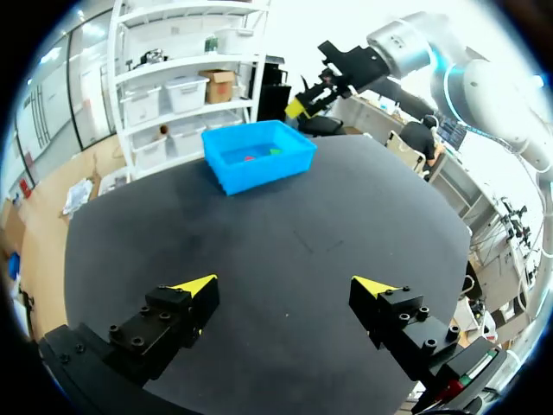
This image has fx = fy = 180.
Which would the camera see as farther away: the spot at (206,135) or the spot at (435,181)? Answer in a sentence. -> The more distant is the spot at (435,181).
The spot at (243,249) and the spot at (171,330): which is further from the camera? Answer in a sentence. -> The spot at (243,249) is the more distant one.
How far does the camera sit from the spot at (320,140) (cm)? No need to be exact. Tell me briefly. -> 61 cm.
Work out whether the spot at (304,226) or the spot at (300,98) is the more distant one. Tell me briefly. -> Looks like the spot at (304,226).
